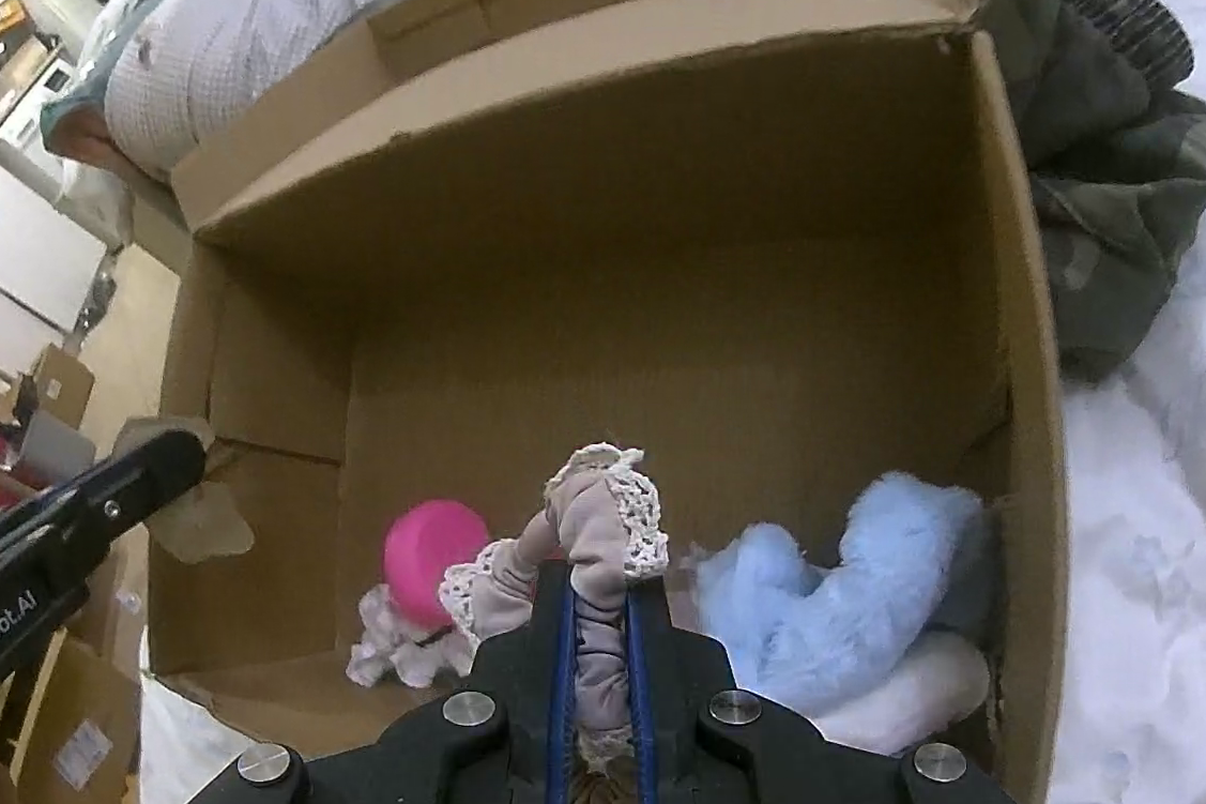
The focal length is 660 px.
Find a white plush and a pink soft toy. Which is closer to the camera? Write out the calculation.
White plush: at (921, 685), depth ≈ 13.1 cm
Pink soft toy: at (434, 546), depth ≈ 22.8 cm
Compare the depths: 13.1 < 22.8
Closer to the camera: white plush
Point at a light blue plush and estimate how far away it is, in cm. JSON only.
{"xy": [830, 594], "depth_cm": 14.3}
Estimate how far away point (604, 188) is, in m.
0.201
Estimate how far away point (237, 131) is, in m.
0.248
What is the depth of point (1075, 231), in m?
0.168
